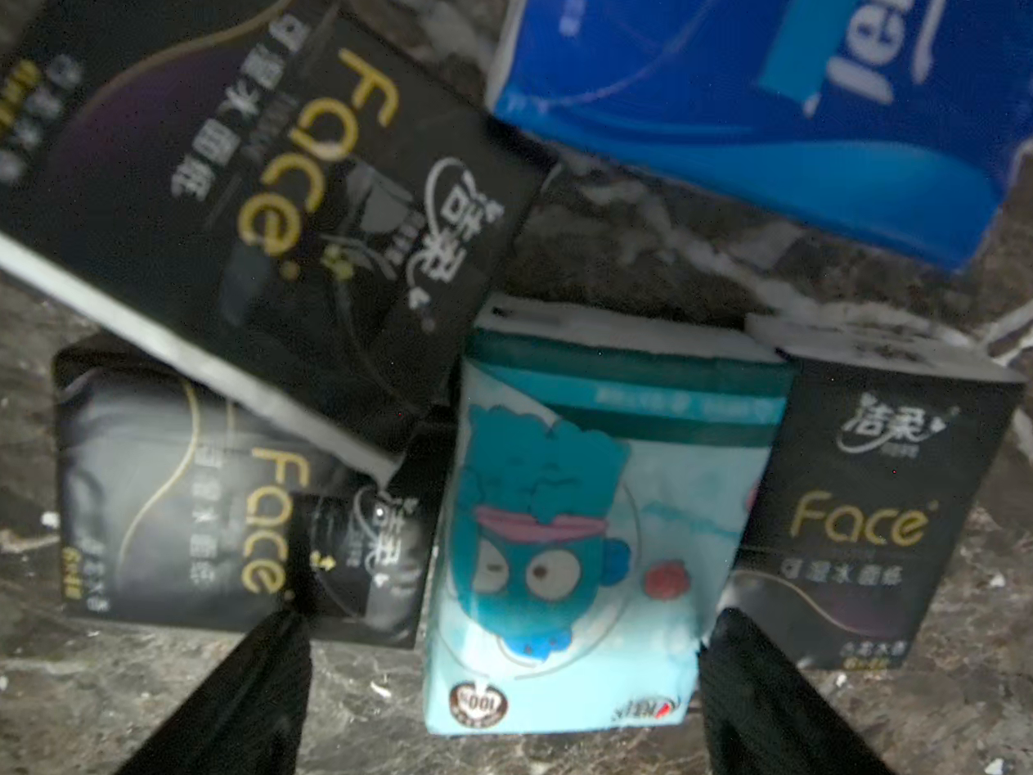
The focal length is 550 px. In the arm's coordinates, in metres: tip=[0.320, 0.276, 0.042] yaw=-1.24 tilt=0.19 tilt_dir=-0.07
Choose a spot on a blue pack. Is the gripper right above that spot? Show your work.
Blue pack: pixel (826, 26)
Going straight down, the gripper lands at: (500, 628)
Error right in the image ≈ 0.040 m
Error up in the image ≈ 0.089 m
Image right, in the arm's axes = (cos(yaw), sin(yaw)) = (cos(-1.24), sin(-1.24)) = (0.325, -0.946)
Image up, in the arm's axes = (-sin(yaw), cos(yaw)) = (0.946, 0.325)
Move = error right * image right + error up * image up = 0.040 * (0.325, -0.946) + 0.089 * (0.946, 0.325) = (0.097, -0.009) m
Goal = tip + move = (0.320, 0.276) + (0.097, -0.009) = (0.417, 0.267) m
Distance to move = sqrt(0.097^2 + (-0.009)^2) = 0.097 m
Lined up (within 0.02 m)? 0.097 >= 0.02, so no
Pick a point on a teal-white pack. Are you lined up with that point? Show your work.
Teal-white pack: pixel (568, 533)
Going straight down, the gripper lands at: (500, 628)
Error right in the image ≈ 0.012 m
Error up in the image ≈ 0.018 m
Image right, in the arm's axes = (cos(yaw), sin(yaw)) = (cos(-1.24), sin(-1.24)) = (0.325, -0.946)
Image up, in the arm's axes = (-sin(yaw), cos(yaw)) = (0.946, 0.325)
Move = error right * image right + error up * image up = 0.012 * (0.325, -0.946) + 0.018 * (0.946, 0.325) = (0.021, -0.006) m
Goal = tip + move = (0.320, 0.276) + (0.021, -0.006) = (0.341, 0.270) m
Distance to move = sqrt(0.021^2 + (-0.006)^2) = 0.022 m
Lined up (within 0.02 m)? 0.022 >= 0.02, so no
